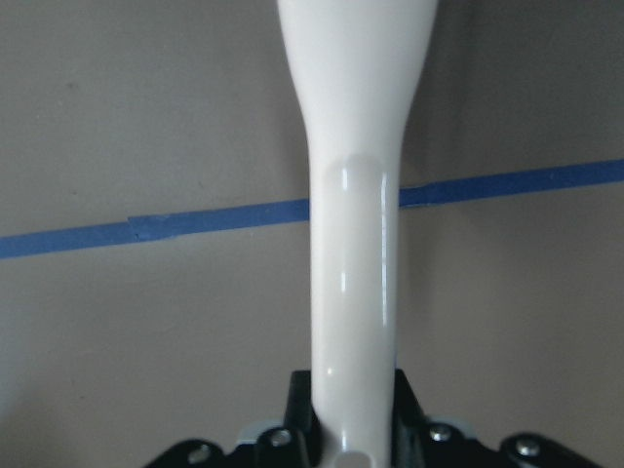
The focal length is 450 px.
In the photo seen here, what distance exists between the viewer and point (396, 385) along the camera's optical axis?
0.468 feet

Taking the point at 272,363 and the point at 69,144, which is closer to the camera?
the point at 69,144

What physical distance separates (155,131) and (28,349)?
0.410 feet

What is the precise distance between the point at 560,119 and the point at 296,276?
0.122m

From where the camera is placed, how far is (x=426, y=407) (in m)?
0.239

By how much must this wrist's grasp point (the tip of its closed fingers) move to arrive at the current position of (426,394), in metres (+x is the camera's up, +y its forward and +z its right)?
(-0.025, 0.075, 0.046)

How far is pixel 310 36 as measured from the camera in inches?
4.65

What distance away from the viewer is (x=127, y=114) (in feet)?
0.532

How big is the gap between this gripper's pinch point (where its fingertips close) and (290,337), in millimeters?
59

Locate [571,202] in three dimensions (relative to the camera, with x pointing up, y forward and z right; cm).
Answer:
(1.2, 18.9, 10.7)

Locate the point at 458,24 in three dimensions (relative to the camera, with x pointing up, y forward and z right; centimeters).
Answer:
(7.1, 15.5, 4.9)

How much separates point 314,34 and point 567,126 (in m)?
0.113

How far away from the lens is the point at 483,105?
0.168 m

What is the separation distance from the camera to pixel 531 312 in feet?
0.703

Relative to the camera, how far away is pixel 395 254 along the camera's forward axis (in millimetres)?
128

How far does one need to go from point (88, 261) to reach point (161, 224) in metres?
0.037

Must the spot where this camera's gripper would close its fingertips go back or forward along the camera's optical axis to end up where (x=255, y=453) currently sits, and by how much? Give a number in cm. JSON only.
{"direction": "back", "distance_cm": 5.3}

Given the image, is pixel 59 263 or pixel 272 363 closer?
pixel 59 263

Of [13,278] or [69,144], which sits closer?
[69,144]

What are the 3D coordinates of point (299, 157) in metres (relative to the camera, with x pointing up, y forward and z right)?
(0.028, 0.173, -0.007)

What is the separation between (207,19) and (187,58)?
0.015 m

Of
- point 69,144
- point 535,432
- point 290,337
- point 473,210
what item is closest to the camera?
point 69,144

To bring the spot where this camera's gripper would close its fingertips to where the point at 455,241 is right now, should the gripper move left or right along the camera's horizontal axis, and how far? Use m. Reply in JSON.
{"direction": "right", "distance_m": 0.049}

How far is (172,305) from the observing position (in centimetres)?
20.1

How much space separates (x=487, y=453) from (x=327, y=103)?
0.320ft

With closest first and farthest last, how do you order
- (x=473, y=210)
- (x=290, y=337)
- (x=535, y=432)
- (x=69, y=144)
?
(x=69, y=144)
(x=473, y=210)
(x=290, y=337)
(x=535, y=432)

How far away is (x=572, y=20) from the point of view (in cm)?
15.7
